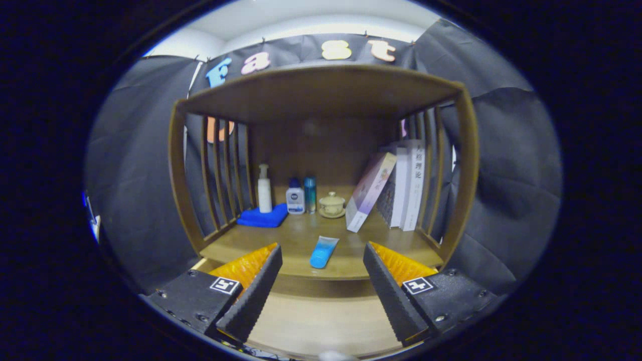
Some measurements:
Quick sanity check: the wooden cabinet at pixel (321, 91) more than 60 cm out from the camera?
no
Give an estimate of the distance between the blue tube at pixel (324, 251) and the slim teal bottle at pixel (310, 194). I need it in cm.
22.3 cm
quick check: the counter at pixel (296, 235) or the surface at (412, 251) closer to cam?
the surface at (412, 251)
